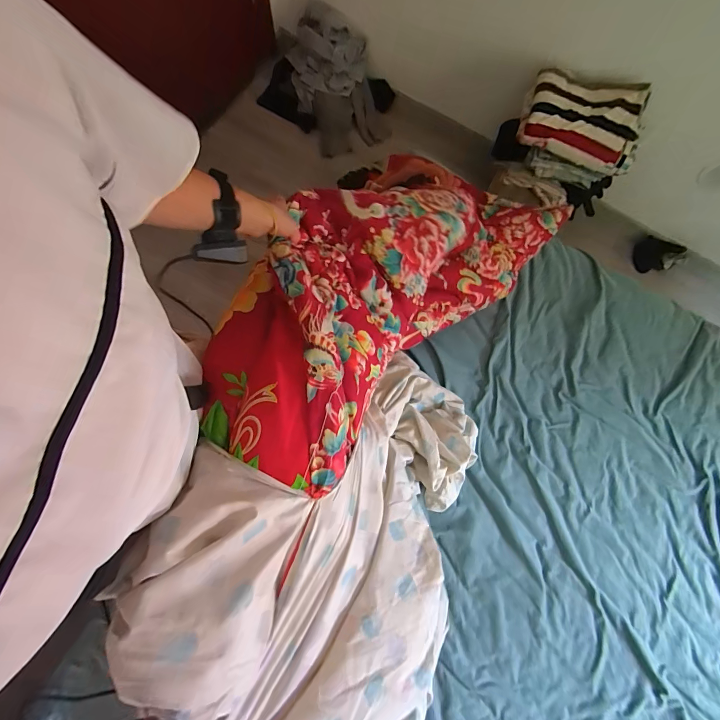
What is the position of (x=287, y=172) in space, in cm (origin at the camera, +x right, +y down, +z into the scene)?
(-31.4, -81.9, 147.4)

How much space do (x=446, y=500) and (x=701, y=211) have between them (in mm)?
1382

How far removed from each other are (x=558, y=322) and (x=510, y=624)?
2.293 feet

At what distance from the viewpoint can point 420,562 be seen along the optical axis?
514mm

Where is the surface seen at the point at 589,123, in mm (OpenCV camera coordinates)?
(671, -692, 987)

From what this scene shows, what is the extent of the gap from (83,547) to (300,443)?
25.6cm

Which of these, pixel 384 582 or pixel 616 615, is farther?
pixel 616 615

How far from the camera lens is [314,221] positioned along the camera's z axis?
0.578m

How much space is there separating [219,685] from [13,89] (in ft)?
1.668

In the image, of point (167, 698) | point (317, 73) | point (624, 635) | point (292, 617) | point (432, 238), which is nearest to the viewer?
point (167, 698)

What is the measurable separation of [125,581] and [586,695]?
0.890 metres

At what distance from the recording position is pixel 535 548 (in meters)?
0.743

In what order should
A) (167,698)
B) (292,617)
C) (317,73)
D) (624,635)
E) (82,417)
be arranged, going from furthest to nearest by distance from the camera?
(317,73), (624,635), (292,617), (167,698), (82,417)

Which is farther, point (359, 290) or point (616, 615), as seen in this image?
point (616, 615)

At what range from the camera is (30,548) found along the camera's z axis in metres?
0.177

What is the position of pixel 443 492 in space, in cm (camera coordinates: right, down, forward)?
(17.4, 27.5, 70.3)

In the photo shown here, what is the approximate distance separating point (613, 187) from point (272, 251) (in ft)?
4.581

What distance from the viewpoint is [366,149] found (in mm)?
1402

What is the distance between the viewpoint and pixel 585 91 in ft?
3.394

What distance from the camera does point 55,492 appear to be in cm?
18.6

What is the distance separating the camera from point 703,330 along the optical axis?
34.28 inches

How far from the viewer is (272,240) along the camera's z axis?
1.703 ft
